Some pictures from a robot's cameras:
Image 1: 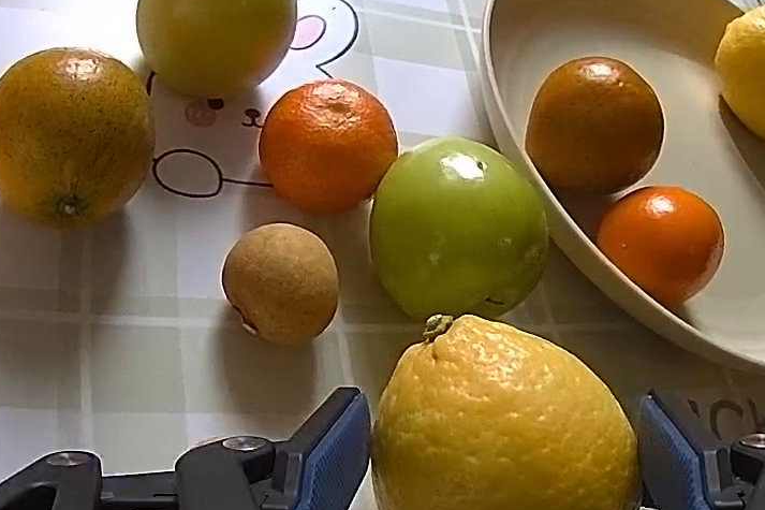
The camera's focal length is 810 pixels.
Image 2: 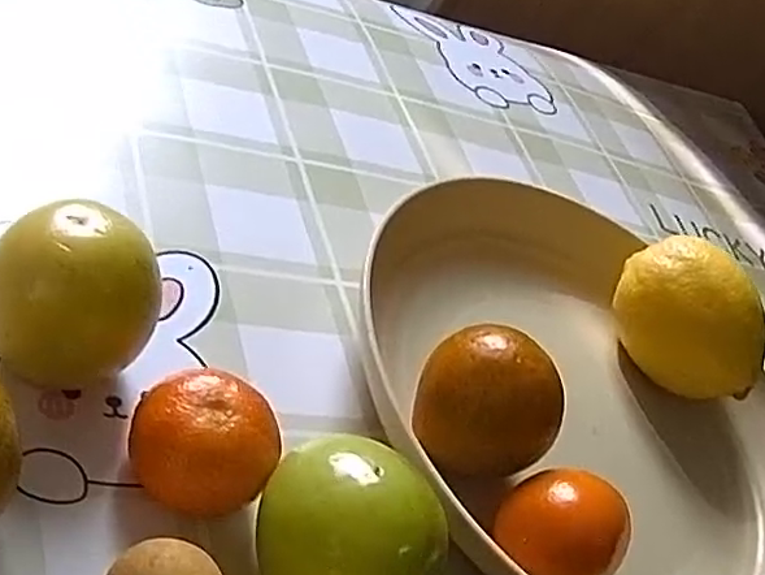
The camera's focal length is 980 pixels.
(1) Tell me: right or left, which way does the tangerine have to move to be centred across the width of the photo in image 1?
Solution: left
